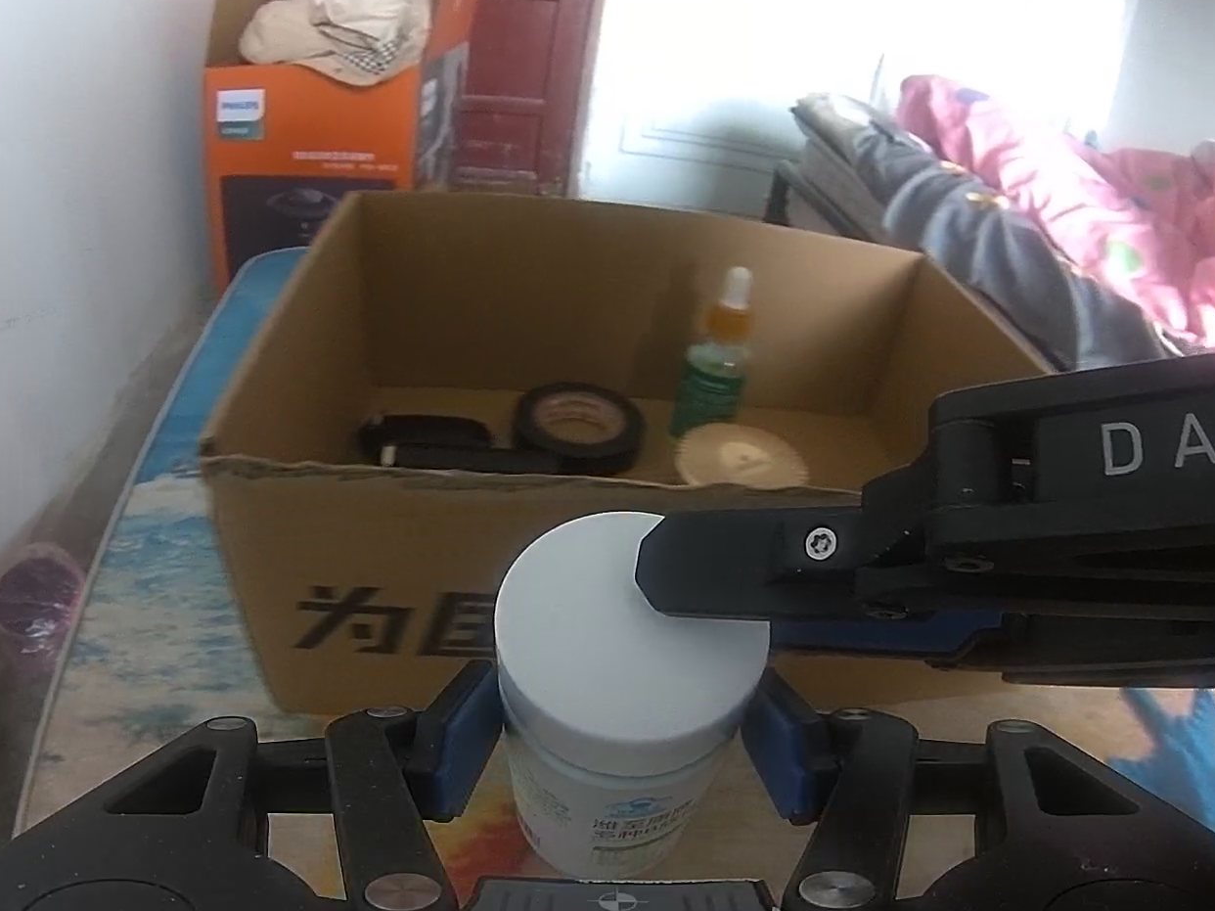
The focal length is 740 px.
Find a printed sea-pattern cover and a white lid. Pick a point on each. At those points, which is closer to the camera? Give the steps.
Printed sea-pattern cover: at (150, 568), depth ≈ 25.5 cm
White lid: at (631, 646), depth ≈ 11.5 cm
Compare the depths: 11.5 < 25.5
Answer: white lid
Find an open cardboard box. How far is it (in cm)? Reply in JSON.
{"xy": [384, 548], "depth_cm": 17.1}
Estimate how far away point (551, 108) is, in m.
1.760
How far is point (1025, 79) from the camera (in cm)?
171.9
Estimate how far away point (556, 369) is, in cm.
37.5
